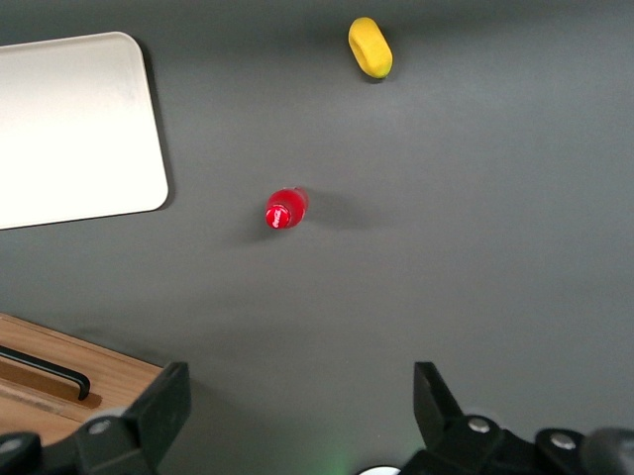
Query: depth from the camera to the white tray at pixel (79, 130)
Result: 60.3 cm
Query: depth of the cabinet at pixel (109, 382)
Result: 60.3 cm
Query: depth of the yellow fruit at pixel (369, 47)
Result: 52.1 cm
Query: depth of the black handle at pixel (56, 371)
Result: 56.2 cm
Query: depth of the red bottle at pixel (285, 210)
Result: 45.2 cm
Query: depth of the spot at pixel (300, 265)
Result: 64.1 cm
